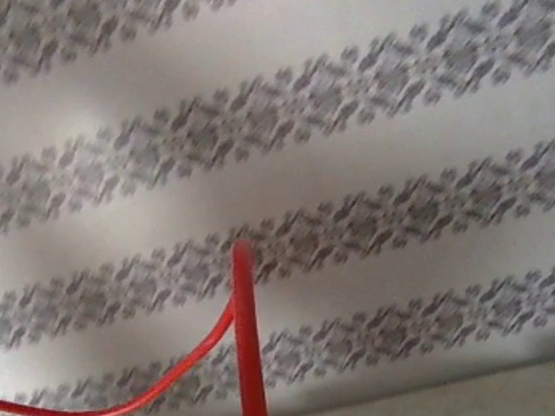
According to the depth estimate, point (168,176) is 0.609 metres from the camera.
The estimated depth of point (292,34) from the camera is 0.552 metres.
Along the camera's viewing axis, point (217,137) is 0.592 metres out.
